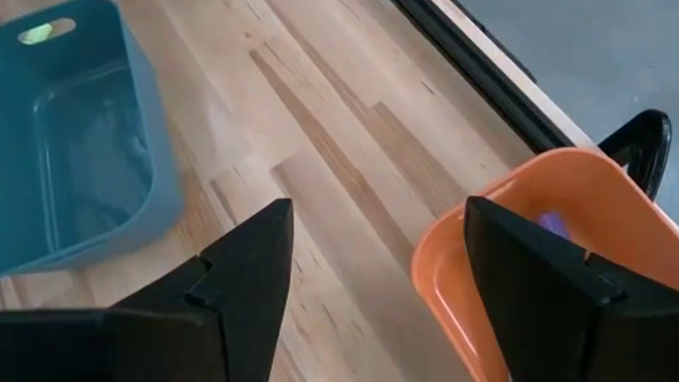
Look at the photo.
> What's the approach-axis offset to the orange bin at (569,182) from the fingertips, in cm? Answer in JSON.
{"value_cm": 16.6}
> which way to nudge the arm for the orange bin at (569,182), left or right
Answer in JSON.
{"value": "right"}
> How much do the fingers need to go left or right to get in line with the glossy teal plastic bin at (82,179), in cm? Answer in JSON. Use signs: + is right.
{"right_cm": -24.1}
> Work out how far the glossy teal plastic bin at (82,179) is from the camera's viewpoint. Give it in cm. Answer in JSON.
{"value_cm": 37.9}
